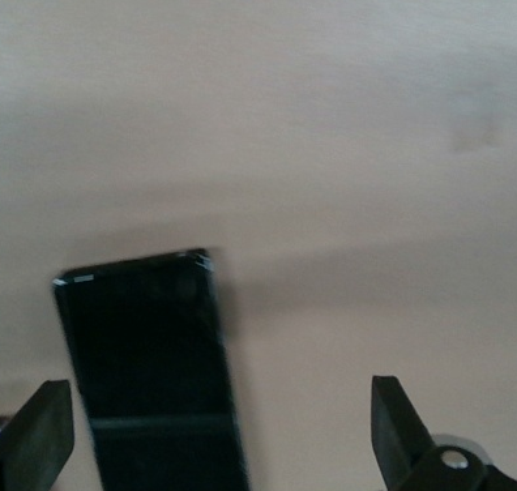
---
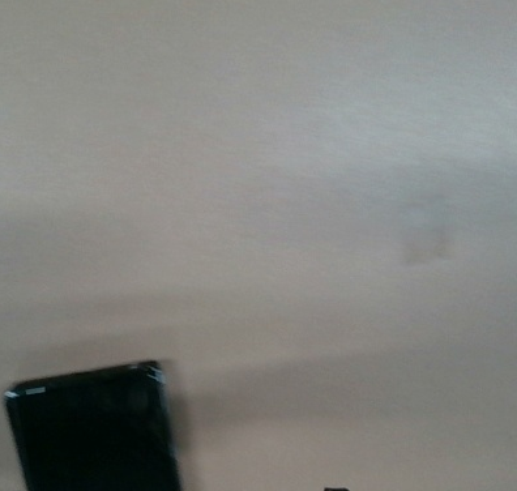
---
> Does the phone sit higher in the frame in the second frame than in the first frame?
no
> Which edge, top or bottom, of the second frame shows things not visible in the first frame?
top
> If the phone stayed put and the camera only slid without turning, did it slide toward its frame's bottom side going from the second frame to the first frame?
yes
